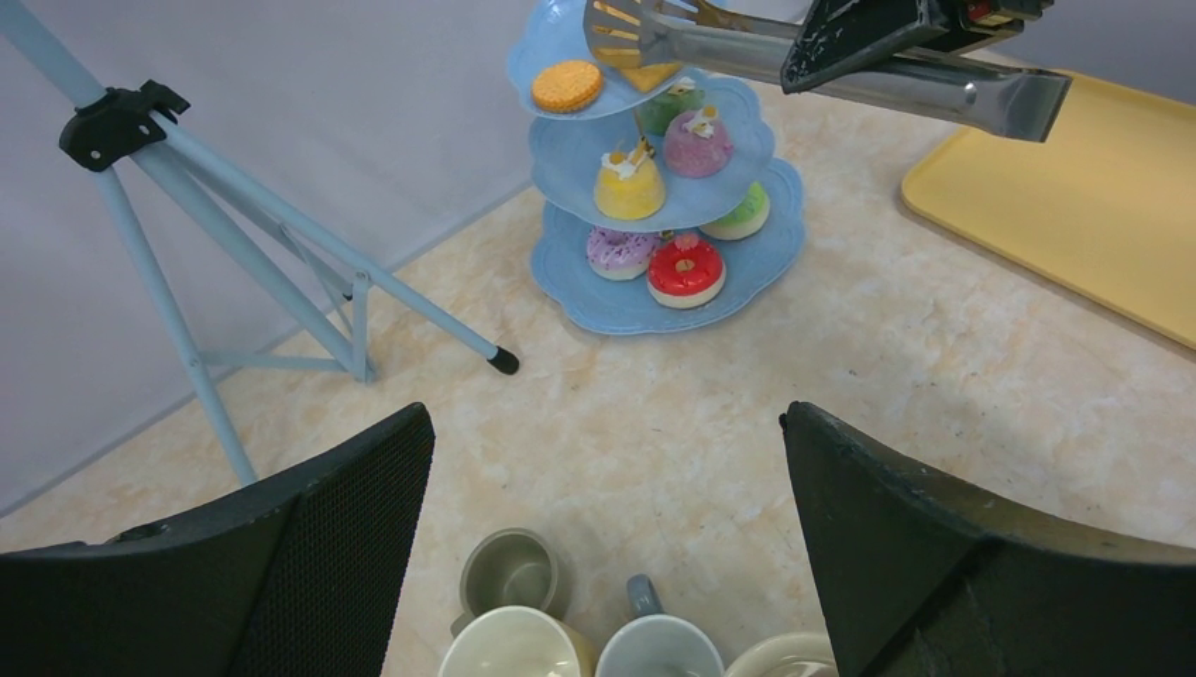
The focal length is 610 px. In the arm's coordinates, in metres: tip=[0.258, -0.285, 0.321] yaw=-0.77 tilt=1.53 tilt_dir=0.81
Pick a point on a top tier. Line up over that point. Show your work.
Top tier: at (550, 43)
Spot straight below the gripper: (724, 656)
Offset right in the image ≈ -0.061 m
Offset up in the image ≈ 0.362 m
Image right, in the arm's axes = (cos(yaw), sin(yaw)) = (cos(-0.77), sin(-0.77)) = (0.718, -0.696)
Image up, in the arm's axes = (-sin(yaw), cos(yaw)) = (0.696, 0.718)
Move = offset right × image right + offset up × image up = -0.061 × (0.718, -0.696) + 0.362 × (0.696, 0.718) = (0.208, 0.302) m
Goal = tip + move = (0.258, -0.285) + (0.208, 0.302) = (0.466, 0.017) m
Length of the move = √(0.208² + 0.302²) = 0.367 m
Lined up to begin with (within 0.02 m)? 0.367 ≥ 0.02, so no
